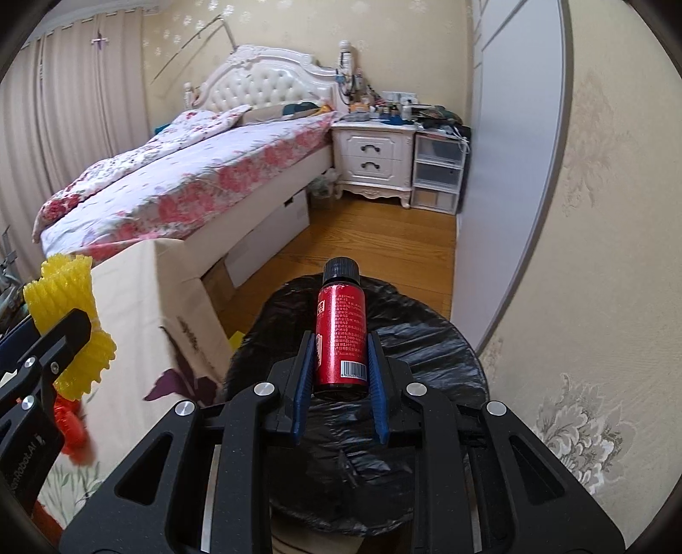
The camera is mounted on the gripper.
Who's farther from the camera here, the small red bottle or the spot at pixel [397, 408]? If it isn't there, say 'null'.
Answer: the small red bottle
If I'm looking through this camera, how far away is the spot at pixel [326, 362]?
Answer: approximately 4.0 in
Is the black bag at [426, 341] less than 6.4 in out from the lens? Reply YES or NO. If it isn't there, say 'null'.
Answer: NO
